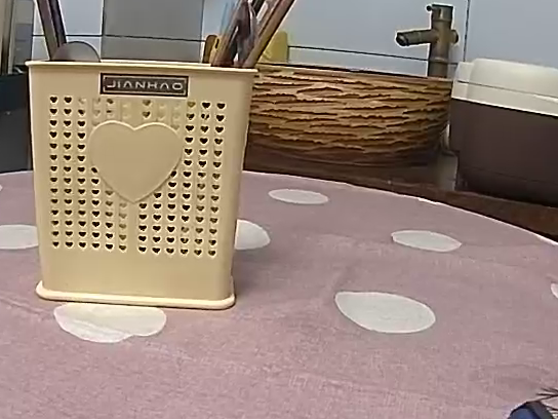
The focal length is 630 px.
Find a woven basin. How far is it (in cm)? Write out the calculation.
Location: (307, 111)
Endpoints: (344, 160), (354, 70)
Size in pixels = √((354 − 344)² + (160 − 70)²) = 91 px
Actual size ≈ 14.0 cm
Distance = focal length × actual size ÷ size in pixels = 630 × 14.0 ÷ 91 = 96.9 cm
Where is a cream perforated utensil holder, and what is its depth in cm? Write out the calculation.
Location: (135, 148)
Endpoints: (35, 176), (239, 188)
Size in pixels = √((239 − 35)² + (188 − 176)²) = 204 px
Actual size ≈ 12.9 cm
Distance = focal length × actual size ÷ size in pixels = 630 × 12.9 ÷ 204 = 39.8 cm
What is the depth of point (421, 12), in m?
1.24
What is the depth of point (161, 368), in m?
0.33
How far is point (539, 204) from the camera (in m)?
0.81
